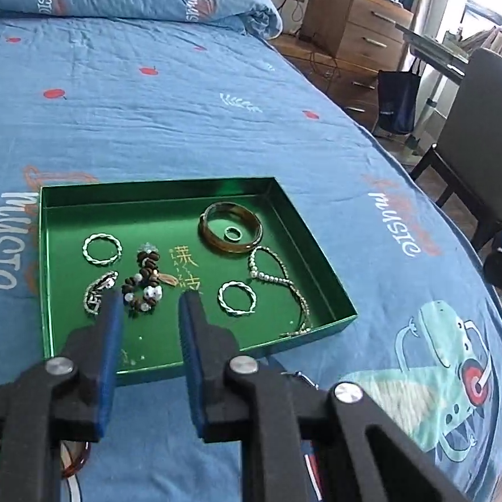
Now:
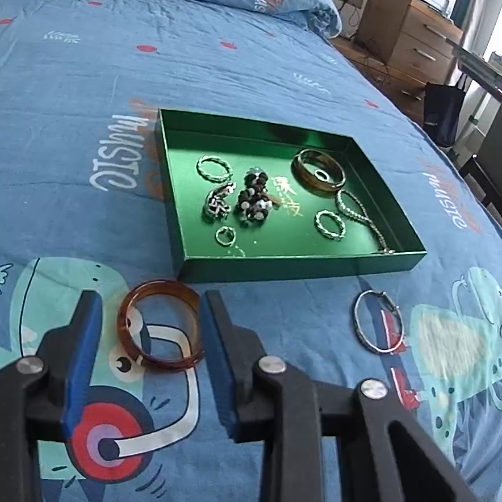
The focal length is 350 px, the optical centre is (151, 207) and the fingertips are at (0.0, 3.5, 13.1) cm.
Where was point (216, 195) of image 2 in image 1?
[95, 289]
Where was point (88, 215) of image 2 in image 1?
out of view
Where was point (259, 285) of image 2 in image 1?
[145, 388]
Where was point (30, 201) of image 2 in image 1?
out of view
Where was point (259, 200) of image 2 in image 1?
[147, 287]
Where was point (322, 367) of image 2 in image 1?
[215, 468]
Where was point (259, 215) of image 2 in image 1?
[145, 306]
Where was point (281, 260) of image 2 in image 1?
[164, 368]
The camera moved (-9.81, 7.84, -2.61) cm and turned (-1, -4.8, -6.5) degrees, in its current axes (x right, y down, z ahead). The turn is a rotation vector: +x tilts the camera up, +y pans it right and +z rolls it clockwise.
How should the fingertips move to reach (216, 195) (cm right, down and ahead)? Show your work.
In image 1: (95, 289)
Lens distortion: small
Without the rotation = (95, 289) rotated by (1, 4.8, 6.5) degrees = (116, 277)
Shift in x = 116 - 216 = -100 px
Pixels from centre = 116 - 151 = -35 px
Depth = (focal length × move right - pixels from centre × move ahead) / shift = (350 × (-9.81) - (-35) × (-2.61)) / (-100) = (-3433.5 - 91.35) / (-100) = -3524.85 / (-100) = 35.2 cm
Right of the camera ≈ 6.7 cm
Down from the camera ≈ -1.2 cm
From the fingertips = (right, down, depth) - fingertips = (6.7, -1.2, 35.2) - (0.0, 3.5, 13.1) = (6.7, -4.7, 22.1) cm
If I closed now, would that point be between the fingertips? no
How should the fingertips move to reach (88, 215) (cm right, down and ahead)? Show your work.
In image 1: out of view, so can't triangulate
Estimated depth ≈ 32.3 cm
Right of the camera = (x - centre x) × depth / focal length = (88 - 151) × 32.3 / 350 = -5.8 cm
Down from the camera = (y - centre y) × depth / focal length = (215 - 207) × 32.3 / 350 = 0.7 cm
From the fingertips = (right, down, depth) - fingertips = (-5.8, 0.7, 32.3) - (0.0, 3.5, 13.1) = (-5.8, -2.8, 19.2) cm
If I closed now, would that point be between the fingertips? no
